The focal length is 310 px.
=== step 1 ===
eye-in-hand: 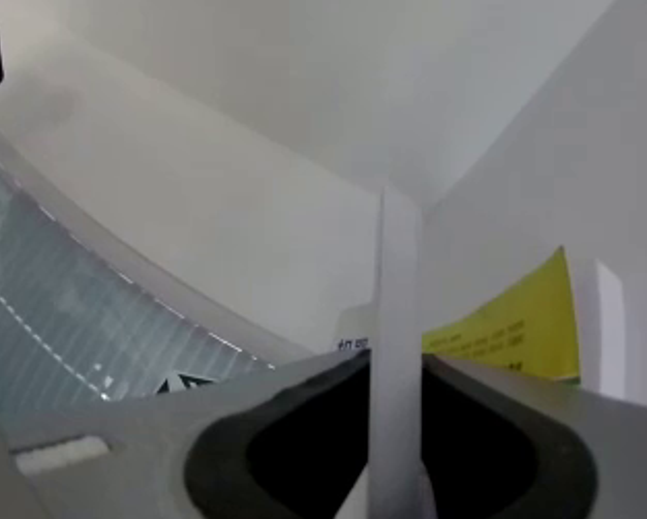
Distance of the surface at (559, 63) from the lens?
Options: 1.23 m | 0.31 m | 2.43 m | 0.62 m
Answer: 0.31 m
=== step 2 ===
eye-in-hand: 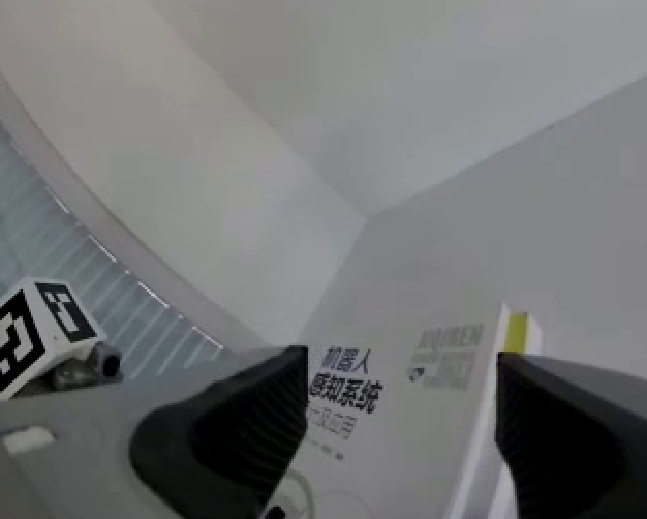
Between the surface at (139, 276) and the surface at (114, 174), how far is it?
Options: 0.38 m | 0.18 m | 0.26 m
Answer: 0.18 m
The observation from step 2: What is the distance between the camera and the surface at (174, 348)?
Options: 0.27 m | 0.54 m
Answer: 0.54 m
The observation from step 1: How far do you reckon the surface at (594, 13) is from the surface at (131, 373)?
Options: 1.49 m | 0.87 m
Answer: 0.87 m
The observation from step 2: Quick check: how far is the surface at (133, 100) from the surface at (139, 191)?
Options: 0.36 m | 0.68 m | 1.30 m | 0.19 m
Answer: 0.19 m
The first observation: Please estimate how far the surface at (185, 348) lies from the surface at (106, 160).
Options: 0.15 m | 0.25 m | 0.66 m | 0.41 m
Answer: 0.41 m
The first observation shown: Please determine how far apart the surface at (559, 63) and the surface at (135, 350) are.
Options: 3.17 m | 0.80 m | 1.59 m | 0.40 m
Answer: 0.80 m
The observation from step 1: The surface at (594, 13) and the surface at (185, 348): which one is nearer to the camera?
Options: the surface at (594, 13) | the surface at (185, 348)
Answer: the surface at (594, 13)
